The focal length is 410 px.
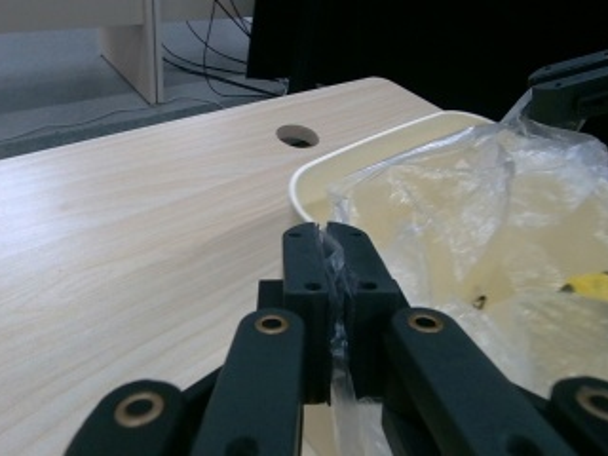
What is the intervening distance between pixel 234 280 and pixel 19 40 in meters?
2.228

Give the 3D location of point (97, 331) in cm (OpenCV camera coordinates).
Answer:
(-12.9, 6.5, 25.1)

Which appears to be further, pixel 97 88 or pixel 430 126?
pixel 97 88

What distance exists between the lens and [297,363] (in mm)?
62

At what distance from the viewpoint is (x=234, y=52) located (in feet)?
6.740

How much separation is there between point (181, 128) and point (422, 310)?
41.0cm

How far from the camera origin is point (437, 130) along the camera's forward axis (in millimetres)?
249

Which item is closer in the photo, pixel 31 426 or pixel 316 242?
pixel 316 242

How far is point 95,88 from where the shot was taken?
1697 mm

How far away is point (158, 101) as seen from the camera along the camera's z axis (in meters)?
1.686

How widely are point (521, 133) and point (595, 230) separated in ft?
0.203

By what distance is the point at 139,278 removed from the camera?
286mm

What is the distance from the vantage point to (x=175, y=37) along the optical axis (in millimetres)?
2044

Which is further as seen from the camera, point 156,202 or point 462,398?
point 156,202

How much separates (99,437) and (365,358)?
0.159ft

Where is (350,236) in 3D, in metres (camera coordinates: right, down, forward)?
(0.012, 0.002, 0.108)

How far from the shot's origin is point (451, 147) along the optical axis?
211mm

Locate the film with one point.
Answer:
(474, 219)
